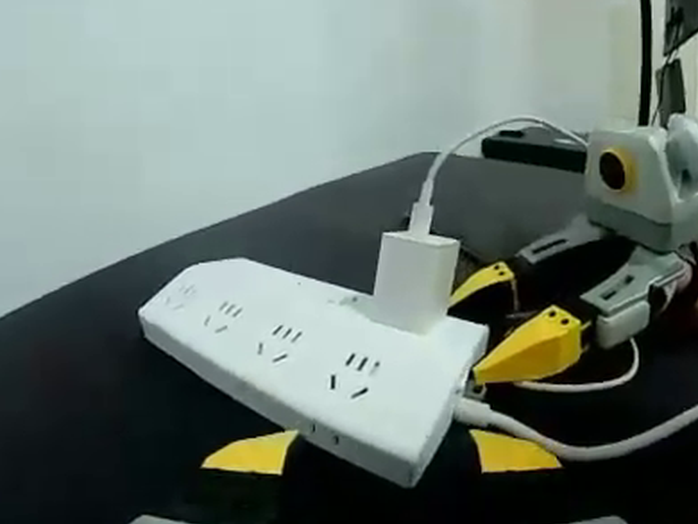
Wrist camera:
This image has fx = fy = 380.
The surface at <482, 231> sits 15.8 in from the camera.
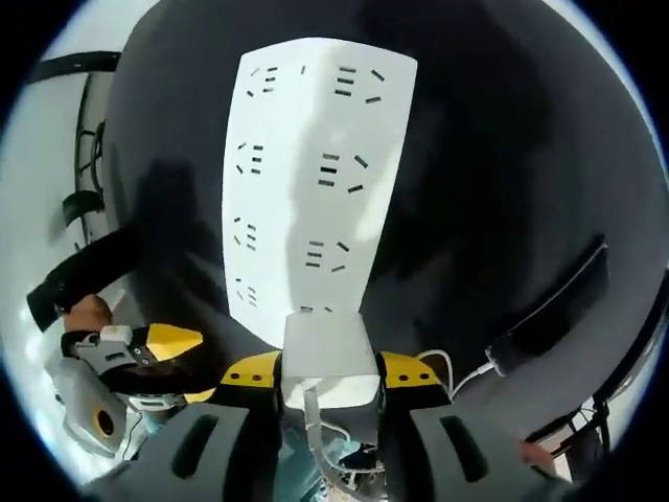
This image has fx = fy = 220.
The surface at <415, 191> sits 4.9 in from the camera.
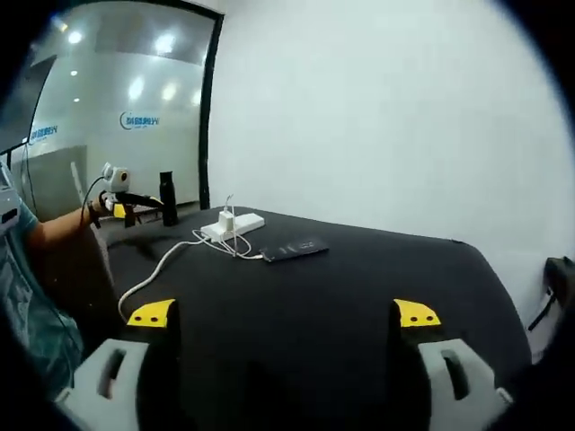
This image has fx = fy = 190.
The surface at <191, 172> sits 43.5 in from the camera.
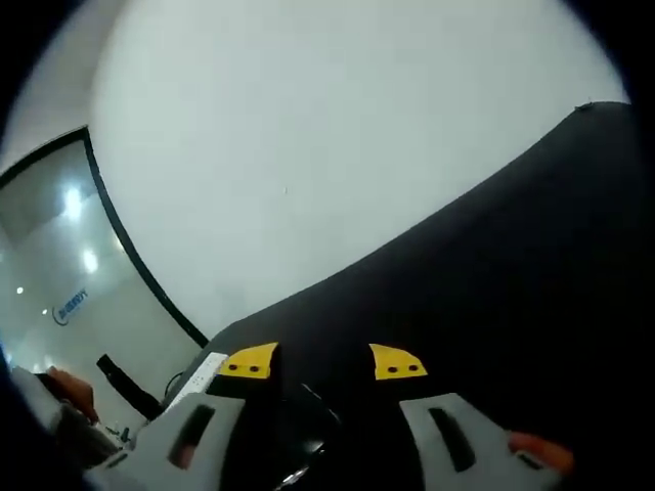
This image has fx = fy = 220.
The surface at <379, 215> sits 12.8 in from the camera.
